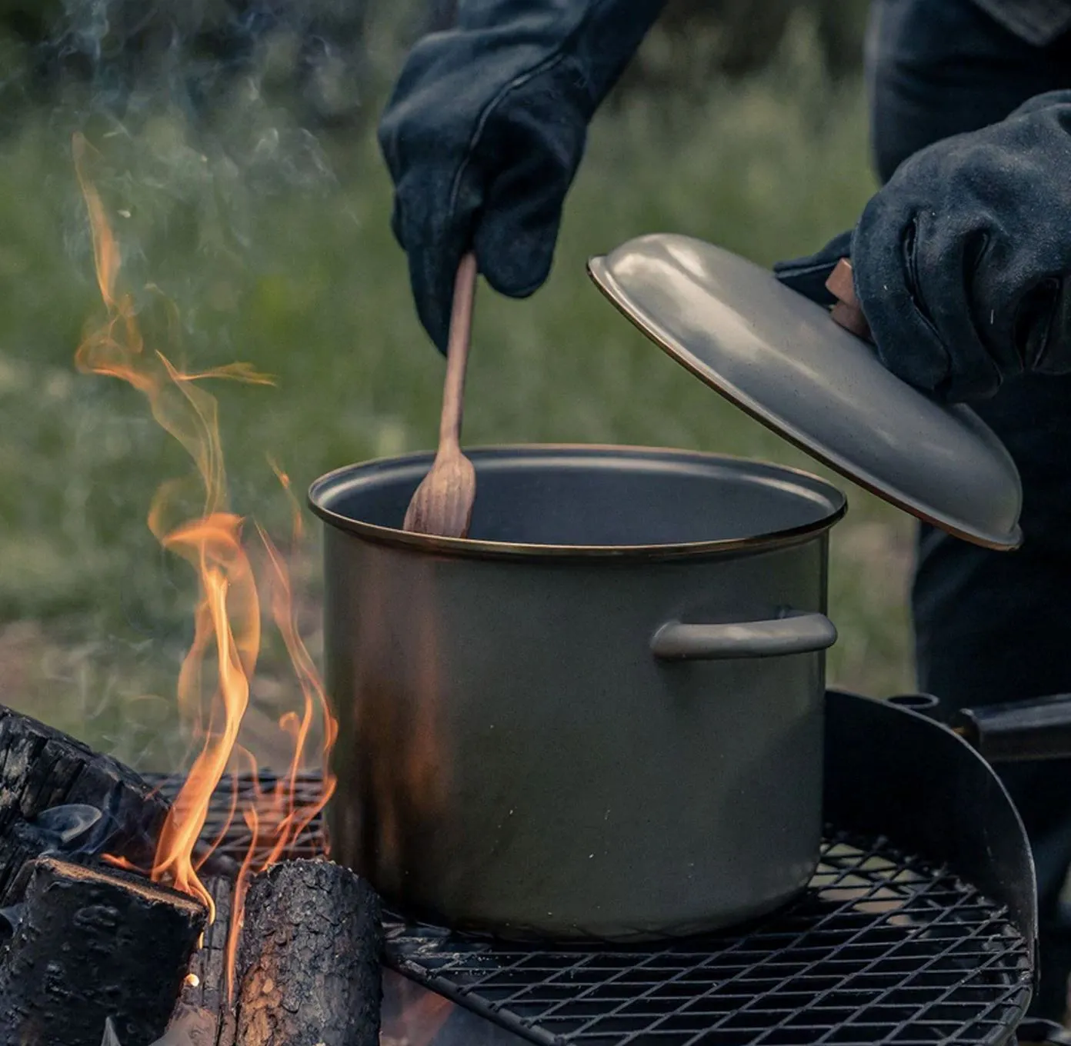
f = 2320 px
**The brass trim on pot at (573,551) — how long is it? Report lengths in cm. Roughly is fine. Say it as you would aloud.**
twenty-four centimetres

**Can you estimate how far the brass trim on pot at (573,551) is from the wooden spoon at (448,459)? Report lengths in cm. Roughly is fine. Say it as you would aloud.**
sixteen centimetres

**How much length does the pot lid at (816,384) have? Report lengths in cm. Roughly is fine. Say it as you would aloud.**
twenty-three centimetres

